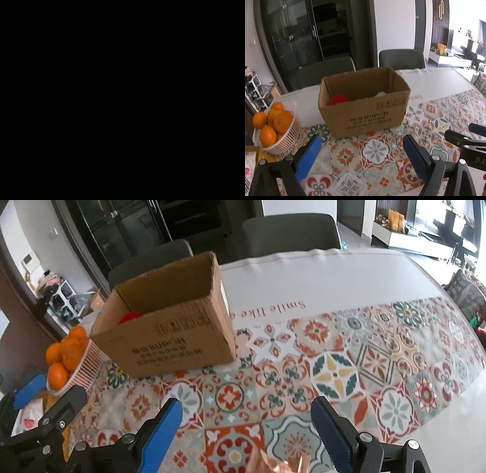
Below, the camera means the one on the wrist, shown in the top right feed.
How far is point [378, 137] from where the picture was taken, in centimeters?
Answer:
Close to 33.1 centimeters.
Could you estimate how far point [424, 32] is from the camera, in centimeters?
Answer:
Estimated at 221.2 centimeters.
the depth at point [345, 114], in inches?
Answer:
Looks like 10.2 inches.
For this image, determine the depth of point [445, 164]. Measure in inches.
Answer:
The camera is 2.1 inches from point [445, 164].
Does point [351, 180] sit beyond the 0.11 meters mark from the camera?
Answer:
yes
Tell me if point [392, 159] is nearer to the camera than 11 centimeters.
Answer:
no
